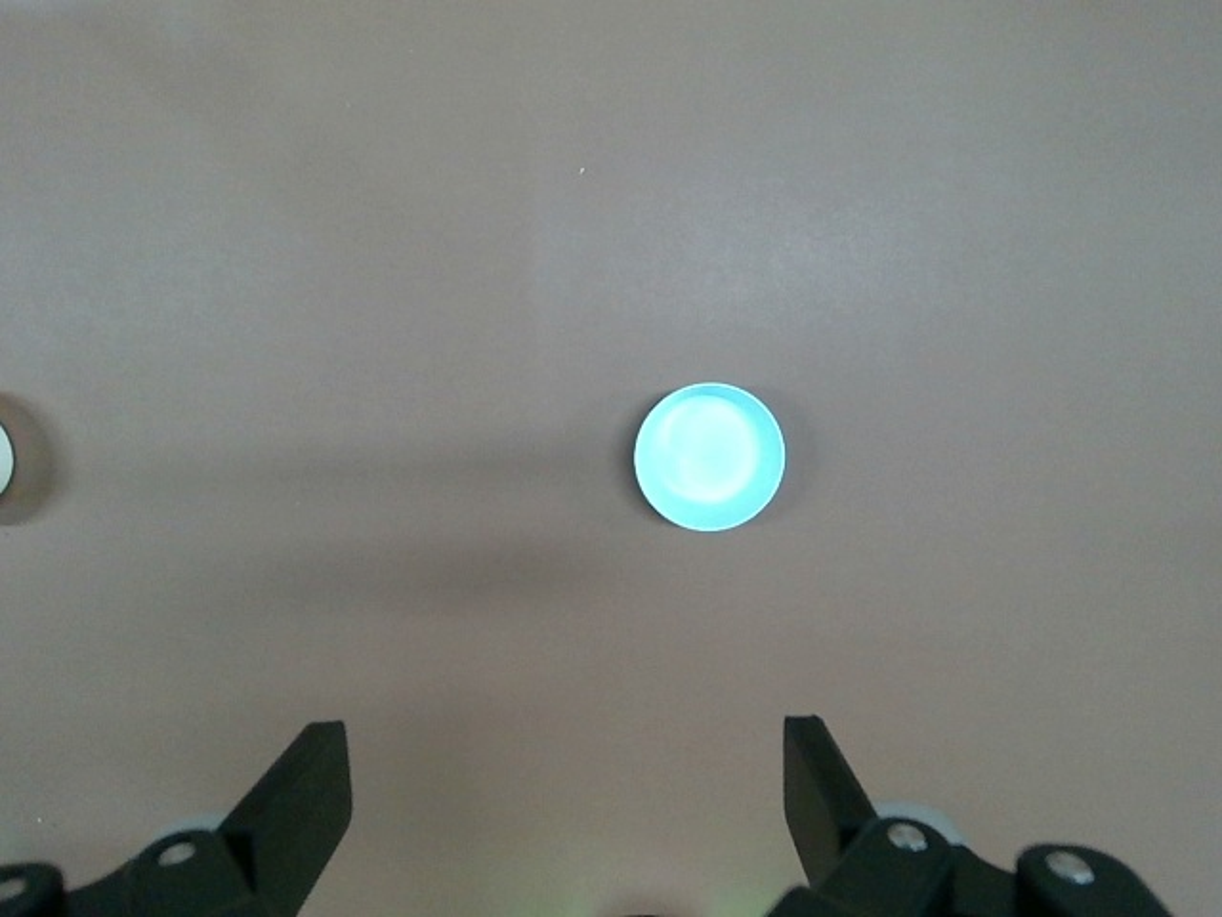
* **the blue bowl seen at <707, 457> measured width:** 4.9 in.
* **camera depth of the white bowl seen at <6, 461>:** 25.3 in.
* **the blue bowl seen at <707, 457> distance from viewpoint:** 24.7 in.
